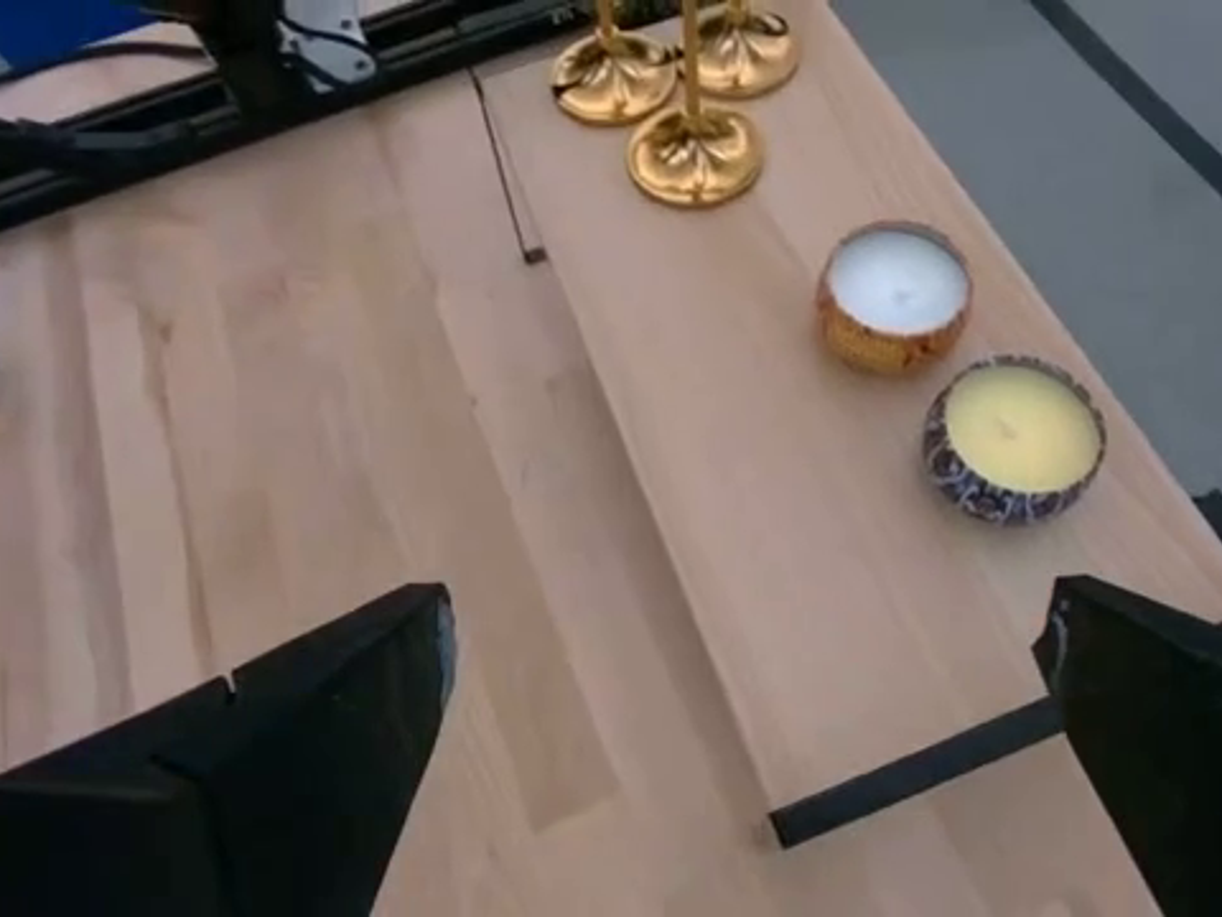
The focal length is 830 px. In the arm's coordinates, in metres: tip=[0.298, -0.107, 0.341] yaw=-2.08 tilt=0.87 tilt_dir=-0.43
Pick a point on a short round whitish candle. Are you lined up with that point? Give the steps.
Short round whitish candle: pixel (894, 289)
Where the gripper would land if lowered straight down: (751, 837)
Gap right in the picture ≈ 0.065 m
Gap up in the picture ≈ 0.184 m
Picture right, in the arm's axes = (cos(yaw), sin(yaw)) = (cos(-2.08), sin(-2.08)) = (-0.487, -0.873)
Picture up, in the arm's axes = (-sin(yaw), cos(yaw)) = (0.873, -0.487)
Move = gap right × picture right + gap up × picture up = 0.065 × (-0.487, -0.873) + 0.184 × (0.873, -0.487) = (0.129, -0.146) m
New position = tip + move = (0.298, -0.107) + (0.129, -0.146) = (0.427, -0.253) m
Distance to move = √(0.129² + (-0.146)²) = 0.195 m
Lined up (within 0.02 m)? 0.195 ≥ 0.02, so no
